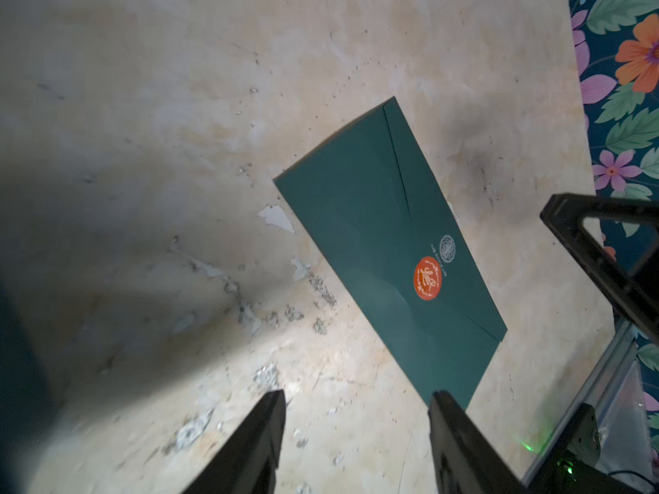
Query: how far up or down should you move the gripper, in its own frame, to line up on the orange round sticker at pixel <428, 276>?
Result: 2.5 cm down
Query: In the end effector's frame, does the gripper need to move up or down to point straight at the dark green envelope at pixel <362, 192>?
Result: up
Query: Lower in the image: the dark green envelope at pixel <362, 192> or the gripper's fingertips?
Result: the gripper's fingertips
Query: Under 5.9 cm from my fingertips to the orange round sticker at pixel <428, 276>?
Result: no
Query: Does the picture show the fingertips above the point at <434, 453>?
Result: yes
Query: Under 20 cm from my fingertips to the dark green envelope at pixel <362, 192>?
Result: yes
